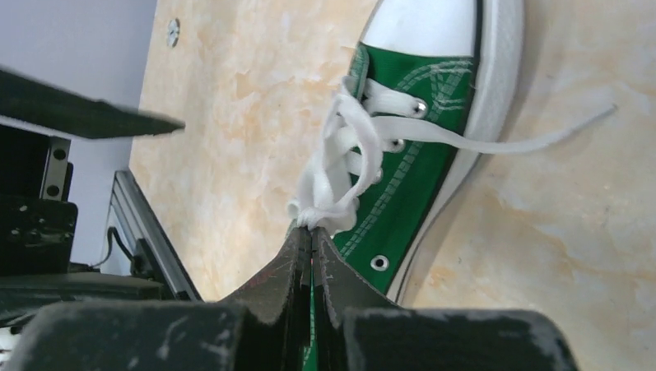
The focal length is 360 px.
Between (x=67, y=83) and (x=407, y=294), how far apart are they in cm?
64.2

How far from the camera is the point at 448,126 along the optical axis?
159mm

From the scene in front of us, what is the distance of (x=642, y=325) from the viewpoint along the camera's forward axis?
0.137 m

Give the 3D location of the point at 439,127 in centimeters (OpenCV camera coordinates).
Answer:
(4.9, -2.5, 15.7)

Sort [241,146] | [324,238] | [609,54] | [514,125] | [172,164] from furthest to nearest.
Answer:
1. [172,164]
2. [241,146]
3. [514,125]
4. [609,54]
5. [324,238]

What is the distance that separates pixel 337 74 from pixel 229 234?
0.202 metres

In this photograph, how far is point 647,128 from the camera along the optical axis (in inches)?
5.42

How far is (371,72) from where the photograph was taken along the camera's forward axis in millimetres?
184

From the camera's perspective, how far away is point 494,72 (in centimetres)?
15.3

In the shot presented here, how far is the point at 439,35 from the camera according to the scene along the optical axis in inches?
6.09

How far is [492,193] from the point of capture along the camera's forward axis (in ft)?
0.585

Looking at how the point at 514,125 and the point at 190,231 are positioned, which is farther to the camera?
the point at 190,231

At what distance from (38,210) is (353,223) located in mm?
159

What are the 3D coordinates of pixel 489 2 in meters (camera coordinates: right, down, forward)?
(0.067, -0.076, 0.148)

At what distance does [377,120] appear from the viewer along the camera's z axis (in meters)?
0.162

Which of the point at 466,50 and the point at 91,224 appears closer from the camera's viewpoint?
the point at 466,50

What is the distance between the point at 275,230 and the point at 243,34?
7.94 inches

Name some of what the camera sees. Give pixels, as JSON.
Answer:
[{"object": "white lace", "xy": [338, 167]}]
